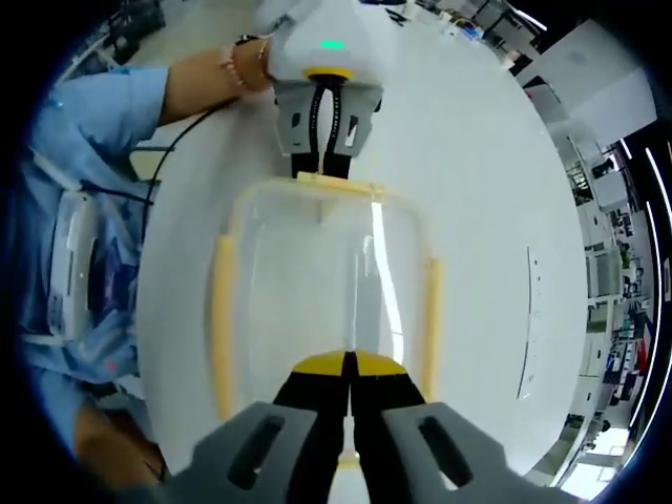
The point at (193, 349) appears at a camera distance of 15.7 cm.
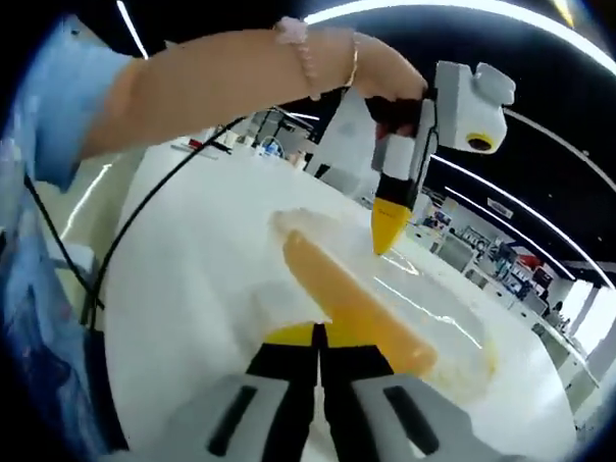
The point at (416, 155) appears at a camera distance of 14.8 cm.
